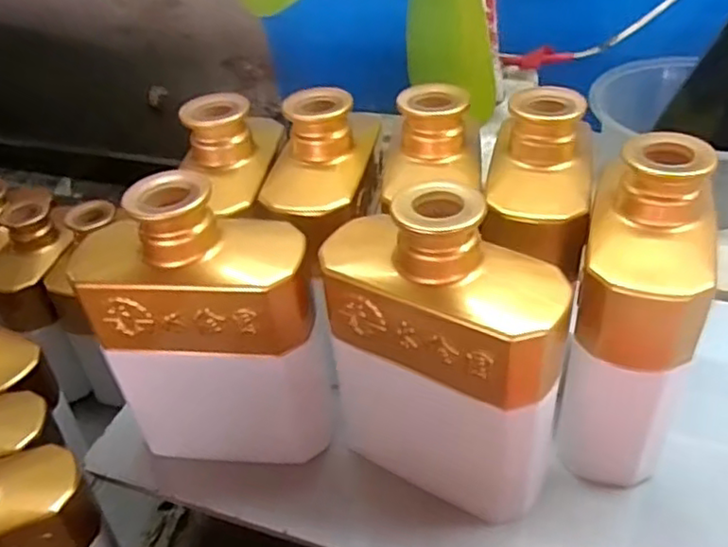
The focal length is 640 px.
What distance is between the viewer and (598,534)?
0.33m

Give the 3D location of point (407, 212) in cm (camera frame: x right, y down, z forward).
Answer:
(1.8, -2.5, 26.1)

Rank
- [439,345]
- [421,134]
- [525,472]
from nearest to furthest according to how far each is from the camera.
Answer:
[439,345] < [525,472] < [421,134]

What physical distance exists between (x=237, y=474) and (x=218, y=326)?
129mm

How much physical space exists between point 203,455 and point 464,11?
0.32m

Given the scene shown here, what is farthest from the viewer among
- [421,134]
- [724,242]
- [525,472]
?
[724,242]

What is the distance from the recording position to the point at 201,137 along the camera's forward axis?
1.146ft

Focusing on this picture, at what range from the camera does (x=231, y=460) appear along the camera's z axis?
1.207ft

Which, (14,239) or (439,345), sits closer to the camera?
(439,345)

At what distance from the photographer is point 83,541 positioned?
35.9 cm

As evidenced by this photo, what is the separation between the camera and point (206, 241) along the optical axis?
0.30m

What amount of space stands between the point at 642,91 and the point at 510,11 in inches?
6.40

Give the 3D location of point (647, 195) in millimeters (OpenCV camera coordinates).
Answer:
(125, -35, 286)

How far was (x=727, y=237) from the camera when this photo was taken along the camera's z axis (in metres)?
0.48

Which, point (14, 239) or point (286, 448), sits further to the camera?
point (14, 239)

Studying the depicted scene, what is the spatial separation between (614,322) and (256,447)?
20.3 centimetres

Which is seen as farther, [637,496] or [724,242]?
[724,242]

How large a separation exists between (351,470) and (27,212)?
33.0 cm

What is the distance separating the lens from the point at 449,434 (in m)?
0.31

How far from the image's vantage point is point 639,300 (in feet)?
0.88

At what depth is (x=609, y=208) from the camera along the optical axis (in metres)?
0.30

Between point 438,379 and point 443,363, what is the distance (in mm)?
14

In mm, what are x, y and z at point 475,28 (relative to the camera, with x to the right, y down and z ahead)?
(73, -161, 425)
